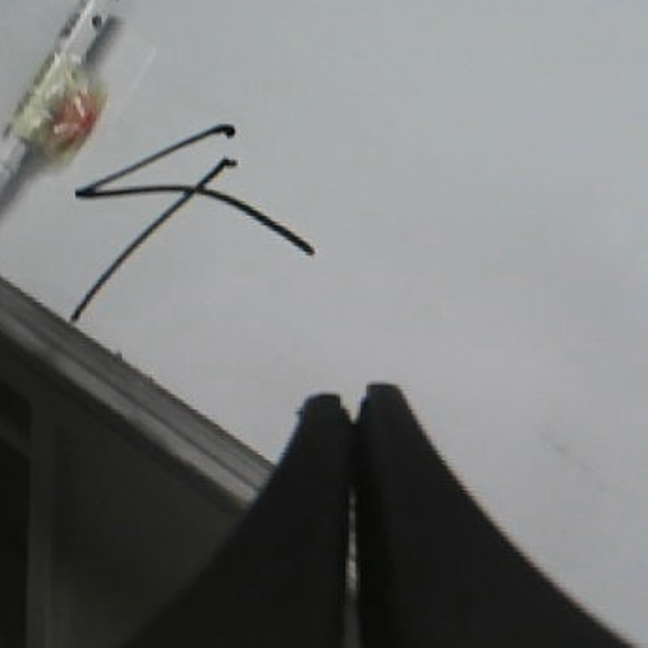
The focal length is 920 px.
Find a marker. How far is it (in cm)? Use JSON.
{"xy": [57, 111], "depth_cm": 42.9}
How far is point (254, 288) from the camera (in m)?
0.37
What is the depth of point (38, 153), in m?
0.44
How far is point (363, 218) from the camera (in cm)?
37.5
